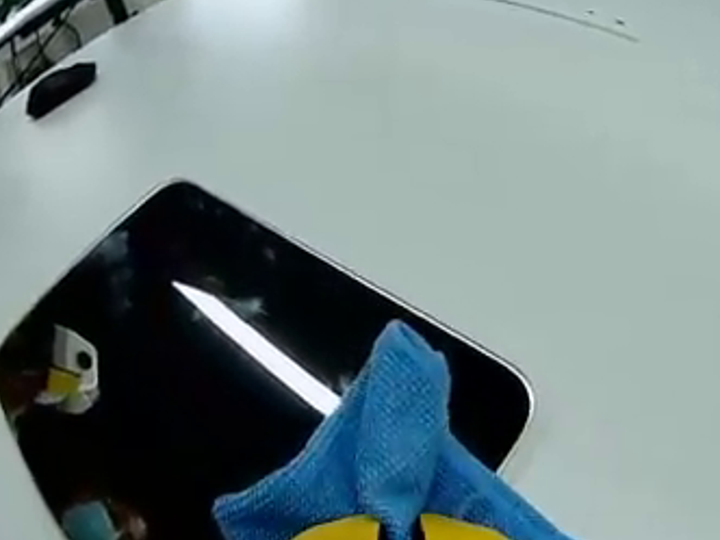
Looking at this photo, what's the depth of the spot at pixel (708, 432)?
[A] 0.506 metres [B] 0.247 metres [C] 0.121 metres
C
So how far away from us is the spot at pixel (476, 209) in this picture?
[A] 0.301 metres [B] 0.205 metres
B
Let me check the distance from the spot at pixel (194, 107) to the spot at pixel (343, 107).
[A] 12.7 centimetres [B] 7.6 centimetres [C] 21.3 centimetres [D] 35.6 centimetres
A
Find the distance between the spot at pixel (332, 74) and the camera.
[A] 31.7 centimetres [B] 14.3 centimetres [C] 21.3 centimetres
A
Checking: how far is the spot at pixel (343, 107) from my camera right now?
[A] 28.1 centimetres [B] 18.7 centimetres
A
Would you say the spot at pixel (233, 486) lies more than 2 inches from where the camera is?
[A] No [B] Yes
B
